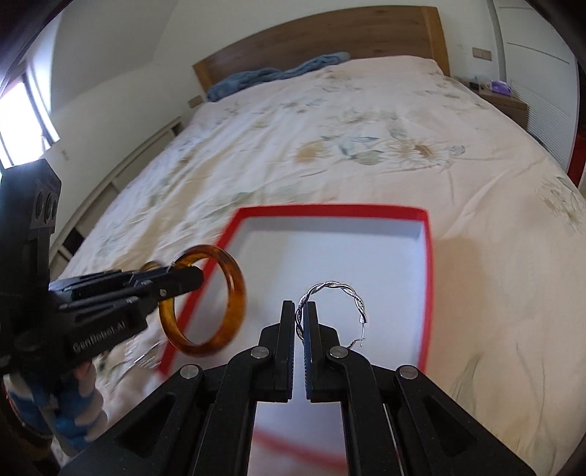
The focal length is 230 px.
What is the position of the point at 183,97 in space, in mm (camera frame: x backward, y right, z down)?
(-1546, -1073, -1422)

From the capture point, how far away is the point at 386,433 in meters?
0.041

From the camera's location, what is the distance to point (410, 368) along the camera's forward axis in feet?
0.218

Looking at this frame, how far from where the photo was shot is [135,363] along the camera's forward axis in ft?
0.697

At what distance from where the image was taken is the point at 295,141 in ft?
1.453

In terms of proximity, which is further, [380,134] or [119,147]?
[119,147]

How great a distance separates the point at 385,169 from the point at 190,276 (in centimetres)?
27.9

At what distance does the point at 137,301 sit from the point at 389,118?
541 millimetres

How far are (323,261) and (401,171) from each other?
0.175m

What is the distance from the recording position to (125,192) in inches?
32.42

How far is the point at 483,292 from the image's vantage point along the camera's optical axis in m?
0.143

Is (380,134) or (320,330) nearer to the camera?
(320,330)

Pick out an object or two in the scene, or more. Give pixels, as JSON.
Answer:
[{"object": "twisted silver hoop earring", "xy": [340, 286]}, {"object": "bangle", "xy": [234, 289]}]

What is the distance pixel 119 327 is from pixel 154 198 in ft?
1.895

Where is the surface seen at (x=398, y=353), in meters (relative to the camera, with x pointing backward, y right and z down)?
(-0.149, 0.077, 0.080)

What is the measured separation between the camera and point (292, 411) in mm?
145

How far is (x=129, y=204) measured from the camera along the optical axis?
0.649 m

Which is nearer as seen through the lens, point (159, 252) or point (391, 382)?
point (391, 382)
